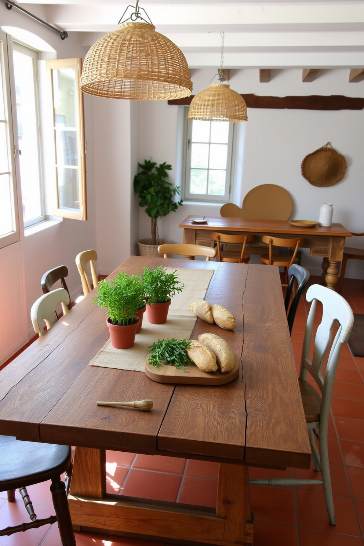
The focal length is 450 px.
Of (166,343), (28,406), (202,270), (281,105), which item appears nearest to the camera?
(28,406)

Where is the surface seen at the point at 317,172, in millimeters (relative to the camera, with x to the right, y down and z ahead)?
(1785, -1318, 5887)

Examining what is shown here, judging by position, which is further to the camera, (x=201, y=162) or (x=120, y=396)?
(x=201, y=162)

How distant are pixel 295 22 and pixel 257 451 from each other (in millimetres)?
3466

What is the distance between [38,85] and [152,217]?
2249 millimetres

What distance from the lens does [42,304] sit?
6.91 feet

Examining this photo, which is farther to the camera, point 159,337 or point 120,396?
point 159,337

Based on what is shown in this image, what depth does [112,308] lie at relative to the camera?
173cm

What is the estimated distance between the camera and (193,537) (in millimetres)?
1850

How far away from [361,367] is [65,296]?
2.47 meters

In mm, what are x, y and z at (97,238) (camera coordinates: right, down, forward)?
(-1107, -447, 5840)

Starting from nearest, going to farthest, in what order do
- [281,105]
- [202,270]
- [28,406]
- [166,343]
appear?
[28,406], [166,343], [202,270], [281,105]

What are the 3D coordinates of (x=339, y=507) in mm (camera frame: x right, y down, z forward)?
(757, 1125, 2148)

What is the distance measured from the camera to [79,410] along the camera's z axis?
4.67ft

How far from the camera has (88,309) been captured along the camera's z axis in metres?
2.32

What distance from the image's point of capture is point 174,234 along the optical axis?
648 centimetres

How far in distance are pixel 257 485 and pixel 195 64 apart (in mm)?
4621

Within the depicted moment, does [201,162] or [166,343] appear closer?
[166,343]

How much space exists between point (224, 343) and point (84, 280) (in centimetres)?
148

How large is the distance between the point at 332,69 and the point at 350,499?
4984 millimetres

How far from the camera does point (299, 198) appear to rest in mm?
6066

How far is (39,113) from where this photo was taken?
4.20 meters

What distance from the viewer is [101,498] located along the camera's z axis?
1893mm
